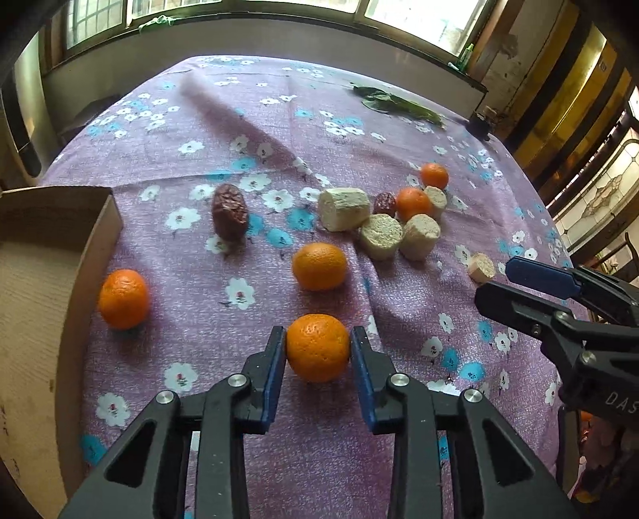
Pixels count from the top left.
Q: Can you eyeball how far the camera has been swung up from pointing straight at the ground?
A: About 34 degrees
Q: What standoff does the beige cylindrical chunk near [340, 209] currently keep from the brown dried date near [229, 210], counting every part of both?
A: About 5.3 centimetres
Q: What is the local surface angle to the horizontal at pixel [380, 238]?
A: About 11 degrees
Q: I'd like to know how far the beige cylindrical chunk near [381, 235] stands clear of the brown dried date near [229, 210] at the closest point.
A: About 7.8 centimetres
